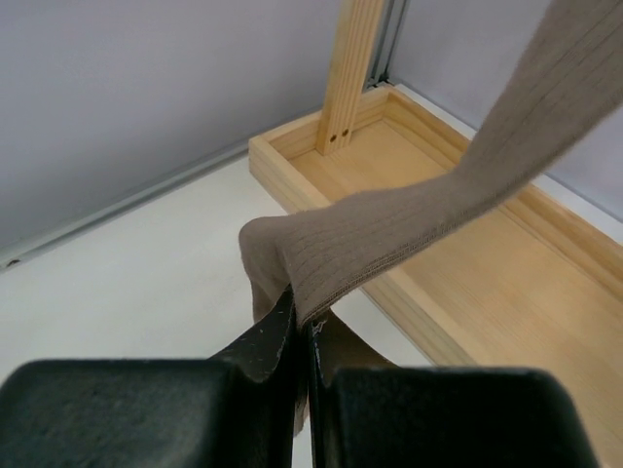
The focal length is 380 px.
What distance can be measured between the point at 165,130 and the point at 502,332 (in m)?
0.44

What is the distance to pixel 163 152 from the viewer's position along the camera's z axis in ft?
1.60

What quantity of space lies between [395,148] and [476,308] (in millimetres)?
245

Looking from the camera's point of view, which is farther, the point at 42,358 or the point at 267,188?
the point at 267,188

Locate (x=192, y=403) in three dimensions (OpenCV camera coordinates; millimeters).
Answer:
(-10, 14, 32)

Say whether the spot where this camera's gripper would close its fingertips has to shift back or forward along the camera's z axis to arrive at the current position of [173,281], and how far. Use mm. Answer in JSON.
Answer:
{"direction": "forward", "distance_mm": 220}

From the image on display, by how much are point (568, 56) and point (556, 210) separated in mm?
392

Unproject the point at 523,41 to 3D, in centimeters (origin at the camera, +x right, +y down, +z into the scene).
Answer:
(28.7, -26.5, 51.0)

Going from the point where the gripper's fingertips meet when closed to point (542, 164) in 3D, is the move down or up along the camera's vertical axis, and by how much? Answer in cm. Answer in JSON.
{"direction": "up", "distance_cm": 3.8}

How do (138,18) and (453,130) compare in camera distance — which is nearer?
(138,18)

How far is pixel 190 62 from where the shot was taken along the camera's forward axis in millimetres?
435

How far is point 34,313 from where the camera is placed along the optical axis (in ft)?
1.10

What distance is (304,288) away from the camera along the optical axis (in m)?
0.11

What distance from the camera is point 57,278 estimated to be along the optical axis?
358 mm

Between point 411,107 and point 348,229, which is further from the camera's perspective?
point 411,107

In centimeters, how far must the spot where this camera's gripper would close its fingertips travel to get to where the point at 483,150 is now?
8.0

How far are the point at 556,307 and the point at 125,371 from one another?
45.8 cm

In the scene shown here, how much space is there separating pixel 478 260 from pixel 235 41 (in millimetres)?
385

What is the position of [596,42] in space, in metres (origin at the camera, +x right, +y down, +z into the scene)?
(0.067, -0.046, 0.088)

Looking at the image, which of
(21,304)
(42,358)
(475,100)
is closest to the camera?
(42,358)

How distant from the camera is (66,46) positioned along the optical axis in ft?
1.11

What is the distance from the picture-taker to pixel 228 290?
0.37m

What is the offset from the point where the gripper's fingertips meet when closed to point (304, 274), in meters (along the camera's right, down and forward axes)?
(0.002, -0.009, -0.034)

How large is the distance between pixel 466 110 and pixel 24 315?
0.64 m

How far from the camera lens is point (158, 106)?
0.44 m

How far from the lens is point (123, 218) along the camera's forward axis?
16.08 inches

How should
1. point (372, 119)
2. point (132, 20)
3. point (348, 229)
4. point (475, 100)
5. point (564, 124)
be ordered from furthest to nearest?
1. point (475, 100)
2. point (372, 119)
3. point (132, 20)
4. point (348, 229)
5. point (564, 124)
